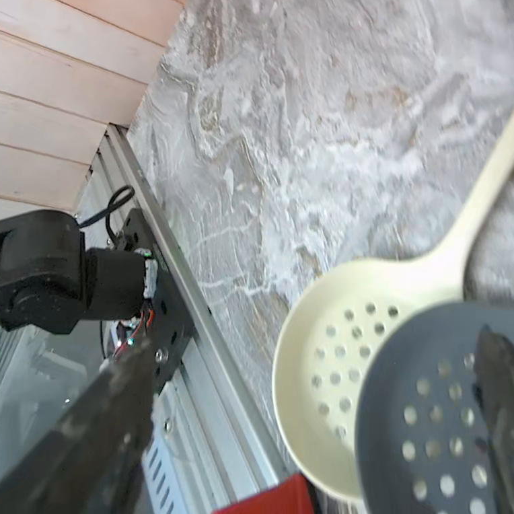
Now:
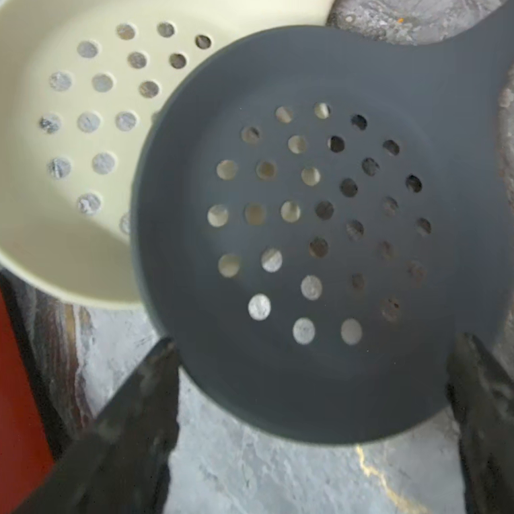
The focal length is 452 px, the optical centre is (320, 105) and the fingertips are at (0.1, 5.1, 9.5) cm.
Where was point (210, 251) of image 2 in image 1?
[406, 480]
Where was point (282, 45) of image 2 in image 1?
[432, 321]
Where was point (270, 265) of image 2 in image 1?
[446, 488]
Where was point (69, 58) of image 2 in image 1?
[322, 338]
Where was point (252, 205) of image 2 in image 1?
[430, 441]
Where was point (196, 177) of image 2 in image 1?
[392, 423]
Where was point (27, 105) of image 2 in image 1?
[306, 372]
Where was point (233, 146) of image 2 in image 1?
[412, 396]
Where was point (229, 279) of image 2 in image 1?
[421, 502]
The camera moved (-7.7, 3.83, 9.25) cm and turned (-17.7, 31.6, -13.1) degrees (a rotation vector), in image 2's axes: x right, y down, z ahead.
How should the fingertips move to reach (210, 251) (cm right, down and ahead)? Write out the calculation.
In image 1: (406, 480)
Lens distortion: small
Without the rotation = (406, 480) rotated by (17.7, -31.6, 13.1) degrees = (88, 290)
Parallax in x = 88 - 210 = -122 px
Pixels from centre = 88 - 320 = -232 px
Depth = (focal length · move right - pixels from centre · move ahead) / parallax = (452 · (-7.7) - (-232) · 9.25) / (-122) = (-3480.4 - (-2146)) / (-122) = -1334.4 / (-122) = 10.9 cm
Right of the camera ≈ -2.7 cm
Down from the camera ≈ 3.3 cm
Offset = (right, down, depth) - fingertips = (-2.7, 3.3, 10.9) - (0.1, 5.1, 9.5) = (-2.8, -1.8, 1.4) cm
Between the fingers? no
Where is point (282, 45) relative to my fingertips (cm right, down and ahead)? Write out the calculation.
In image 1: (432, 321)
Lens distortion: small
Without the rotation = (432, 321) rotated by (17.7, -31.6, 13.1) degrees = (143, 161)
Parallax in x = 143 - 282 = -139 px
Pixels from centre = 143 - 320 = -177 px
Depth = (focal length · move right - pixels from centre · move ahead) / parallax = (452 · (-7.7) - (-177) · 9.25) / (-139) = (-3480.4 - (-1637.25)) / (-139) = -1843.15 / (-139) = 13.3 cm
Right of the camera ≈ -1.1 cm
Down from the camera ≈ -1.6 cm
Offset = (right, down, depth) - fingertips = (-1.1, -1.6, 13.3) - (0.1, 5.1, 9.5) = (-1.2, -6.7, 3.8) cm
Between the fingers? no
